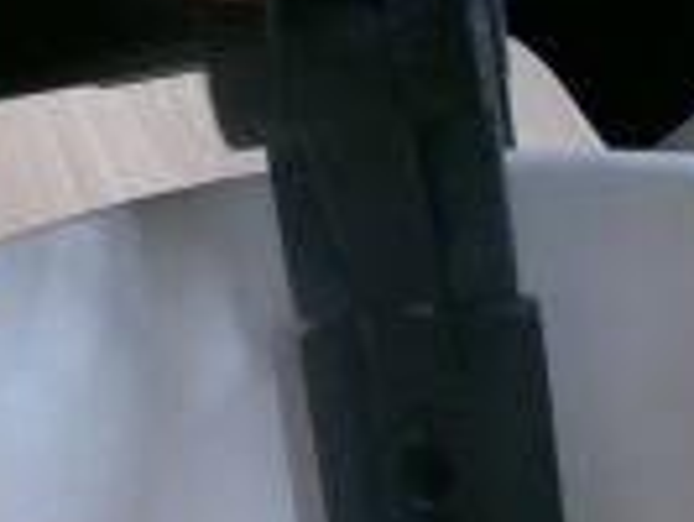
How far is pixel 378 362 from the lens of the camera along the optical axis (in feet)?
0.276

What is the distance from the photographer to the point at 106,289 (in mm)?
105

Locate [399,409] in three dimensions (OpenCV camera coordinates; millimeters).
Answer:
(4, 11, 87)

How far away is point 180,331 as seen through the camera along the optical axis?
0.108m

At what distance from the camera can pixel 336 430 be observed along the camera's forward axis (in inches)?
3.43

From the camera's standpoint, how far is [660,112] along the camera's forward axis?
143.9 centimetres

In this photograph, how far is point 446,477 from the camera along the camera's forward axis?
0.091 meters

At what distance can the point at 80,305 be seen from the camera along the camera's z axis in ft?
0.336

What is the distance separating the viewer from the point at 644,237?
107 mm

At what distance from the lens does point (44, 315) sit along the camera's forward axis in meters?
0.100

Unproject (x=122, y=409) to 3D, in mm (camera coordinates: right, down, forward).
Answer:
(-20, 14, 102)

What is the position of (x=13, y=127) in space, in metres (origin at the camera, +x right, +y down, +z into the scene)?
(-0.082, -0.032, 0.277)
